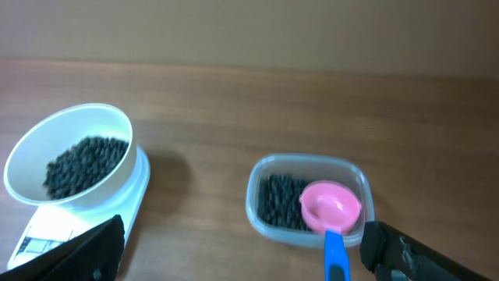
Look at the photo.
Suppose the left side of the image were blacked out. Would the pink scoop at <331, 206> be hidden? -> no
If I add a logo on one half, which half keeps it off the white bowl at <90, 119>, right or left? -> right
